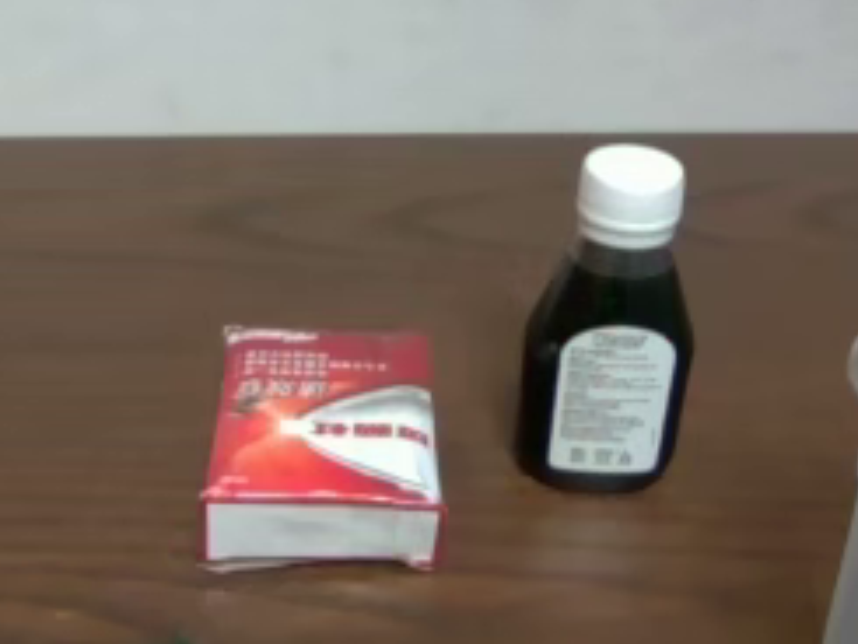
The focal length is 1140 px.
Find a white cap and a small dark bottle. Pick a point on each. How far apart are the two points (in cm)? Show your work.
White cap: pixel (628, 173), depth ≈ 32.8 cm
Small dark bottle: pixel (607, 330), depth ≈ 34.1 cm
Difference across the image ≈ 4.6 cm
Depth difference = 34.1 − 32.8 = 1.3 cm
Distance = √(difference across the image² + depth difference²) = √(4.6² + 1.3²) = 4.8 cm
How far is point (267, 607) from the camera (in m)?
0.326
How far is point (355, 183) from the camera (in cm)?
56.5
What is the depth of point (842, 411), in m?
0.417
